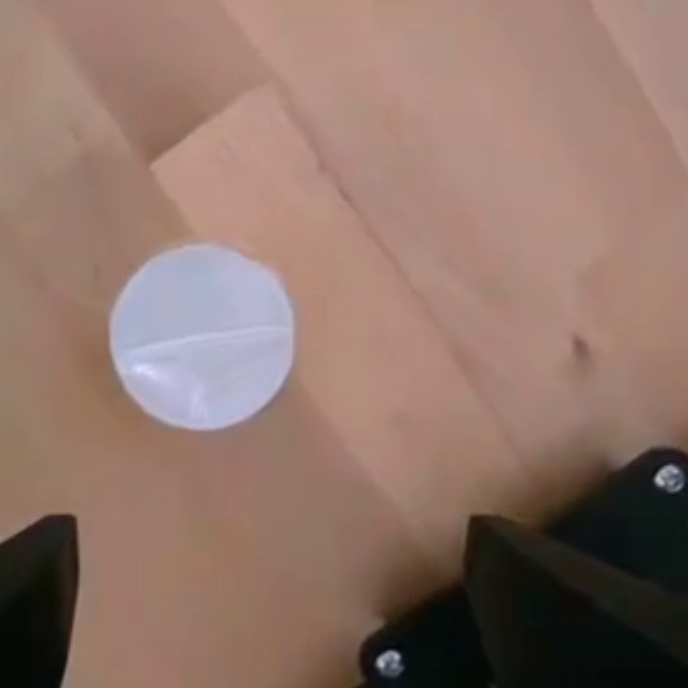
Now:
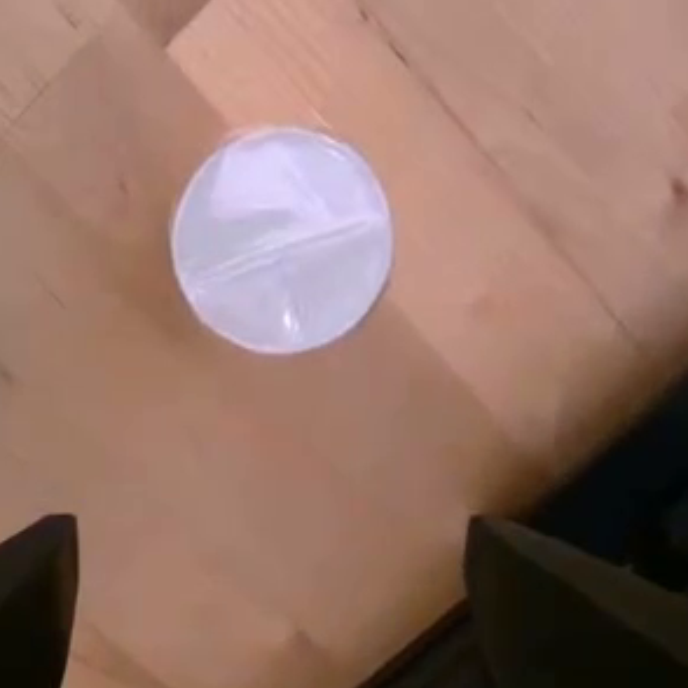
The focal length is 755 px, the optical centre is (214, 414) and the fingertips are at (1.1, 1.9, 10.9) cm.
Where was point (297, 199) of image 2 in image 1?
[215, 304]
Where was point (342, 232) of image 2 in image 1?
[249, 337]
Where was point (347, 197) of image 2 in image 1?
[257, 309]
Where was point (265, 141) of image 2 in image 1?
[199, 253]
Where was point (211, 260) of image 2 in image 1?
[140, 342]
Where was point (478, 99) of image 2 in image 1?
[413, 247]
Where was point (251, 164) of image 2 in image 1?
[183, 270]
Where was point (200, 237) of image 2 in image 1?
[133, 321]
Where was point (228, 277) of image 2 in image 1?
[151, 357]
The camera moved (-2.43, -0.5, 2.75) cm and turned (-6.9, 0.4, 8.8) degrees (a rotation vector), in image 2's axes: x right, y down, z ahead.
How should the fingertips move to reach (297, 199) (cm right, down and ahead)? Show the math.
Same point in image 1: (215, 304)
Lens distortion: small
With the camera's turn undone = (215, 304) rotated by (6.9, -0.4, -8.8) degrees = (185, 211)
Shift in x = 185 - 297 = -112 px
Pixels from centre = 185 - 214 = -29 px
Depth = (focal length * move right - pixels from centre * move ahead) / shift = (755 * (-2.43) - (-29) * 2.75) / (-112) = (-1834.65 - (-79.75)) / (-112) = -1754.9 / (-112) = 15.7 cm
Right of the camera = (x - centre x) * depth / focal length = (297 - 214) * 15.7 / 755 = 1.7 cm
Down from the camera = (y - centre y) * depth / focal length = (199 - 414) * 15.7 / 755 = -4.5 cm
Offset = (right, down, depth) - fingertips = (1.7, -4.5, 15.7) - (1.1, 1.9, 10.9) = (0.6, -6.4, 4.8) cm
Between the fingers? no
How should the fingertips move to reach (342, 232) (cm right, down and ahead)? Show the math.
Same point in image 1: (249, 337)
Lens distortion: small
With the camera's turn undone = (249, 337) rotated by (6.9, -0.4, -8.8) degrees = (225, 240)
Shift in x = 225 - 342 = -117 px
Pixels from centre = 225 - 214 = 11 px
Depth = (focal length * move right - pixels from centre * move ahead) / shift = (755 * (-2.43) - 11 * 2.75) / (-117) = (-1834.65 - 30.25) / (-117) = -1864.9 / (-117) = 15.9 cm
Right of the camera = (x - centre x) * depth / focal length = (342 - 214) * 15.9 / 755 = 2.7 cm
Down from the camera = (y - centre y) * depth / focal length = (232 - 414) * 15.9 / 755 = -3.8 cm
Offset = (right, down, depth) - fingertips = (2.7, -3.8, 15.9) - (1.1, 1.9, 10.9) = (1.6, -5.7, 5.0) cm
Between the fingers? no
